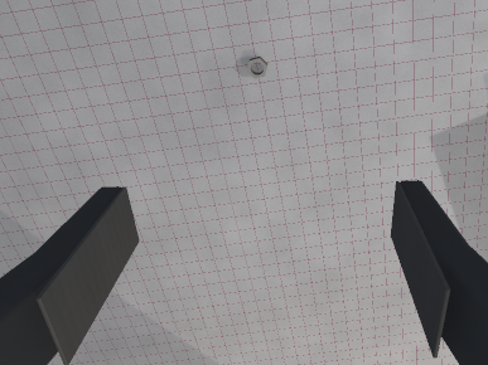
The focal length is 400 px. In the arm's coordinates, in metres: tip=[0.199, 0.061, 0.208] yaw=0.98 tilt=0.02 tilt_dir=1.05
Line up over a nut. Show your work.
Nut: pixel (254, 73)
Spot straight below the gripper: (276, 86)
Gap right in the image ≈ -0.011 m
Gap up in the image ≈ 0.009 m
Image right, in the arm's axes = (cos(yaw), sin(yaw)) = (cos(0.98), sin(0.98)) = (0.557, 0.830)
Image up, in the arm's axes = (-sin(yaw), cos(yaw)) = (-0.830, 0.557)
Move = gap right × image right + gap up × image up = -0.011 × (0.557, 0.830) + 0.009 × (-0.830, 0.557) = (-0.014, -0.004) m
Goal = tip + move = (0.199, 0.061) + (-0.014, -0.004) = (0.185, 0.057) m
Length of the move = √((-0.014)² + (-0.004)²) = 0.015 m
Lined up to begin with (within 0.02 m)? 0.015 < 0.02, so yes
